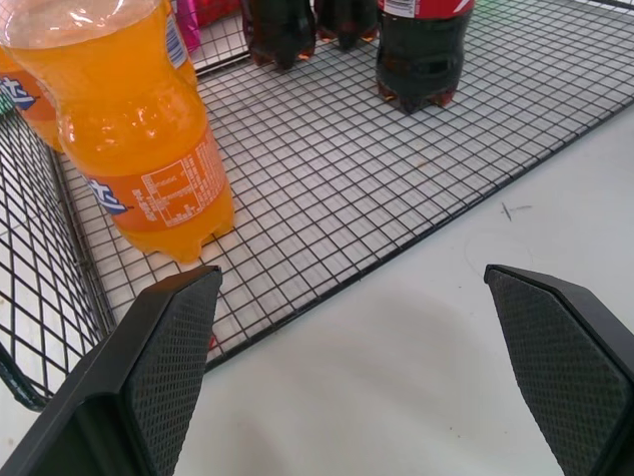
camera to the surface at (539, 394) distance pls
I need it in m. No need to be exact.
0.08 m

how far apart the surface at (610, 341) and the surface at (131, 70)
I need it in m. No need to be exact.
0.16 m

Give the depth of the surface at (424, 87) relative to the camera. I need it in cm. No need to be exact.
26 cm

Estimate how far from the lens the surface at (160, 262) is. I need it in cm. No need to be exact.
21 cm

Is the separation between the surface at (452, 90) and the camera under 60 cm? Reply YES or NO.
YES

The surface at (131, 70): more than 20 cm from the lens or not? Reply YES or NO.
NO

